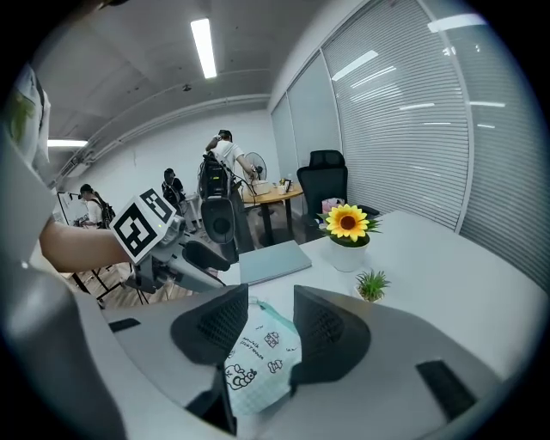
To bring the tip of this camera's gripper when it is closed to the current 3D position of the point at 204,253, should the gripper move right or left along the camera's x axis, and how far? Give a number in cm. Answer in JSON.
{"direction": "left", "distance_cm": 12.2}

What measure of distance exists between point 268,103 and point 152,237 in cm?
351.3

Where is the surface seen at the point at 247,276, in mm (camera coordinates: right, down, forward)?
(-70, 160, 351)

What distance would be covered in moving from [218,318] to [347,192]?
4.939 ft

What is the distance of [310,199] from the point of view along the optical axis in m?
1.193

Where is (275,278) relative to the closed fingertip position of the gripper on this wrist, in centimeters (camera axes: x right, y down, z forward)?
(1.5, 11.1, 24.0)

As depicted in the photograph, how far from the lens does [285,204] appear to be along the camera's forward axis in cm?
180.9

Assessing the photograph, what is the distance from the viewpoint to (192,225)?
2519 millimetres

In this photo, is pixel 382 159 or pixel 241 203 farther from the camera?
pixel 241 203

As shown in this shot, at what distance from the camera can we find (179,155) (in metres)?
2.360

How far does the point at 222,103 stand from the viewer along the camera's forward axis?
2.064 metres

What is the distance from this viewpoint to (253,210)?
10.271 ft

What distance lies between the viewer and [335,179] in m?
1.158

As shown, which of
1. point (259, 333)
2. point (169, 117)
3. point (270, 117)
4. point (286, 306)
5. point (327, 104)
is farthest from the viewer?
point (270, 117)

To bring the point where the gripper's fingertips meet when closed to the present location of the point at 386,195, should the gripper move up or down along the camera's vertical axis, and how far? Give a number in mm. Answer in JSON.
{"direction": "up", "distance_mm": 254}

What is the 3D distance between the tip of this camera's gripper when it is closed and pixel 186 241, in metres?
0.174

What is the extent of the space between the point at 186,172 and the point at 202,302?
10.780 ft

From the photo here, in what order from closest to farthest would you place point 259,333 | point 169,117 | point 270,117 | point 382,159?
point 259,333 < point 382,159 < point 169,117 < point 270,117

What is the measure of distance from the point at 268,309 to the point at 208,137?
3293 millimetres

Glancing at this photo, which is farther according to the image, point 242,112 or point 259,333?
point 242,112

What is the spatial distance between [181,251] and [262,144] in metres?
3.153

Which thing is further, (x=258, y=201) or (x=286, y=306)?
(x=258, y=201)

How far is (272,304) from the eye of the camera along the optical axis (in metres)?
0.273

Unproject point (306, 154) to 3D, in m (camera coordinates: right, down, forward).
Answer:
(0.511, -1.000, 1.802)

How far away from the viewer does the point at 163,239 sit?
150mm

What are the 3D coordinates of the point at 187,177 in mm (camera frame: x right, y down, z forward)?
(-1910, -971, 2549)

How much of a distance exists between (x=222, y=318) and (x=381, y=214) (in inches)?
50.84
